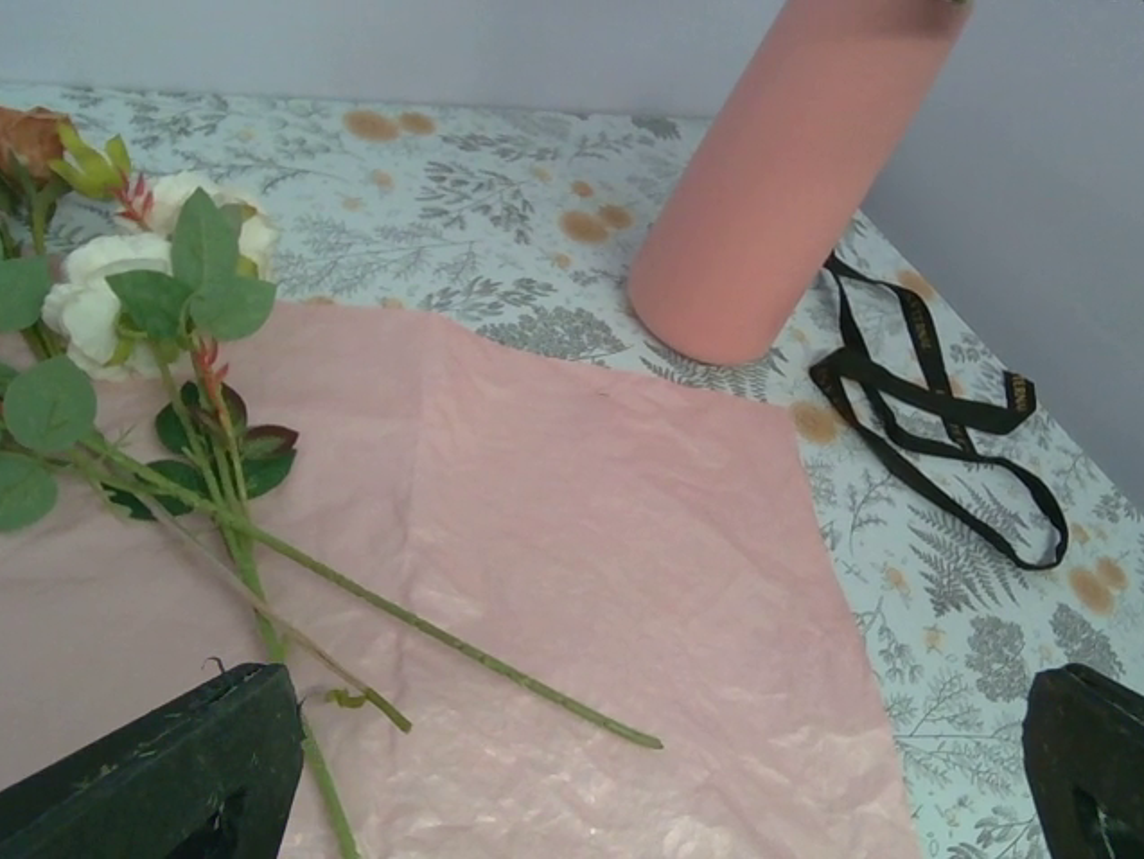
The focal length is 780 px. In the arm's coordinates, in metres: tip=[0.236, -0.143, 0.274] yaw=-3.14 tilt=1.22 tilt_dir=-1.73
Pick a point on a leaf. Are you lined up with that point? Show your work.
Leaf: at (51, 396)
Going straight down, the gripper lands: below the image
Error right in the image ≈ -0.187 m
Error up in the image ≈ 0.187 m
Image right, in the arm's axes = (cos(yaw), sin(yaw)) = (cos(-3.14), sin(-3.14)) = (-1.000, -0.002)
Image up, in the arm's axes = (-sin(yaw), cos(yaw)) = (0.002, -1.000)
Move = error right × image right + error up × image up = -0.187 × (-1.000, -0.002) + 0.187 × (0.002, -1.000) = (0.187, -0.187) m
Target = tip + move = (0.236, -0.143) + (0.187, -0.187) = (0.423, -0.330) m
Distance to move = √(0.187² + (-0.187)²) = 0.264 m
Lined up (within 0.02 m)? 0.264 ≥ 0.02, so no
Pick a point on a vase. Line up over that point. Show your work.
Vase: at (844, 67)
Going straight down, the gripper lands: below the image
Error right in the image ≈ 0.124 m
Error up in the image ≈ 0.388 m
Image right, in the arm's axes = (cos(yaw), sin(yaw)) = (cos(-3.14), sin(-3.14)) = (-1.000, -0.002)
Image up, in the arm's axes = (-sin(yaw), cos(yaw)) = (0.002, -1.000)
Move = error right × image right + error up × image up = 0.124 × (-1.000, -0.002) + 0.388 × (0.002, -1.000) = (-0.123, -0.388) m
Target = tip + move = (0.236, -0.143) + (-0.123, -0.388) = (0.113, -0.531) m
Distance to move = √((-0.123)² + (-0.388)²) = 0.407 m
Already lined up (within 0.02 m)? 0.407 ≥ 0.02, so no
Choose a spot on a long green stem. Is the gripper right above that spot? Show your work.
Long green stem: at (124, 462)
Going straight down, the gripper lands: below the image
Error right in the image ≈ -0.157 m
Error up in the image ≈ 0.179 m
Image right, in the arm's axes = (cos(yaw), sin(yaw)) = (cos(-3.14), sin(-3.14)) = (-1.000, -0.002)
Image up, in the arm's axes = (-sin(yaw), cos(yaw)) = (0.002, -1.000)
Move = error right × image right + error up × image up = -0.157 × (-1.000, -0.002) + 0.179 × (0.002, -1.000) = (0.157, -0.179) m
Target = tip + move = (0.236, -0.143) + (0.157, -0.179) = (0.393, -0.322) m
Distance to move = √(0.157² + (-0.179)²) = 0.238 m
Lined up (within 0.02 m)? 0.238 ≥ 0.02, so no
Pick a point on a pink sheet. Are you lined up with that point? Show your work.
Pink sheet: at (564, 500)
Going straight down, the gripper lands: below the image
Error right in the image ≈ 0.049 m
Error up in the image ≈ 0.233 m
Image right, in the arm's axes = (cos(yaw), sin(yaw)) = (cos(-3.14), sin(-3.14)) = (-1.000, -0.002)
Image up, in the arm's axes = (-sin(yaw), cos(yaw)) = (0.002, -1.000)
Move = error right × image right + error up × image up = 0.049 × (-1.000, -0.002) + 0.233 × (0.002, -1.000) = (-0.049, -0.233) m
Target = tip + move = (0.236, -0.143) + (-0.049, -0.233) = (0.187, -0.376) m
Distance to move = √((-0.049)² + (-0.233)²) = 0.238 m
Lined up (within 0.02 m)? 0.238 ≥ 0.02, so no
